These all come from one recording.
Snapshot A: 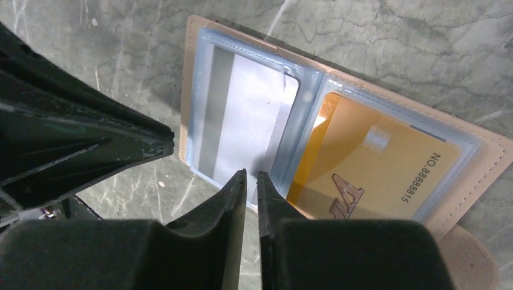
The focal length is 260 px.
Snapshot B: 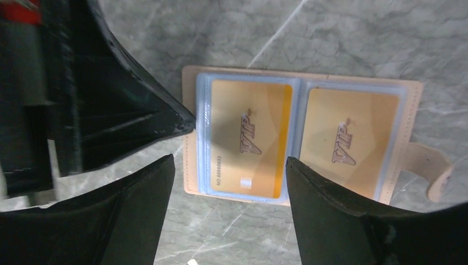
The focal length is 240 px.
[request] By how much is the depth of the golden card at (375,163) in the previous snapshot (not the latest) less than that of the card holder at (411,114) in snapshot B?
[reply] 42 millimetres.
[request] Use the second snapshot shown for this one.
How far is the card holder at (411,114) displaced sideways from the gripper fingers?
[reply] Right 121 millimetres.
